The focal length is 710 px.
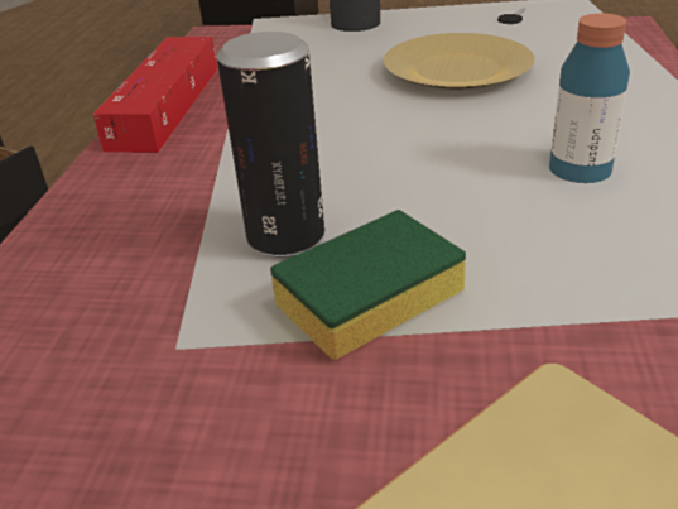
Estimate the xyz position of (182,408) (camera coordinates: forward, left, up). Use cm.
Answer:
(35.9, 7.9, -7.8)

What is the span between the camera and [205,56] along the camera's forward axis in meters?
0.703

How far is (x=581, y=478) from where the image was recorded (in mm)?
298

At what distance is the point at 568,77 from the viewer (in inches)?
18.81

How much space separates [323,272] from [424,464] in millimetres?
128

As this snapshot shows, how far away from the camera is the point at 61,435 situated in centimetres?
35.0

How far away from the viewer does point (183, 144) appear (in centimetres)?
60.4

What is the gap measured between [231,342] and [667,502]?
0.227m

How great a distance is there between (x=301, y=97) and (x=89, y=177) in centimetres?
24.5

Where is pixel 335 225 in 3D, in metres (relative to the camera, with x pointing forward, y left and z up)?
(0.487, 0.003, 0.020)

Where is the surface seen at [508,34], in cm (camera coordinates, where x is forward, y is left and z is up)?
(77.7, -18.8, 24.4)

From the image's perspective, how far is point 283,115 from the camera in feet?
1.309

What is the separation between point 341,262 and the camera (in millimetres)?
403

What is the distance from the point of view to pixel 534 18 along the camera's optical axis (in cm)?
81.7

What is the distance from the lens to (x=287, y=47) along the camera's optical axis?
39.3cm

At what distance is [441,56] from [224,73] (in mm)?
387
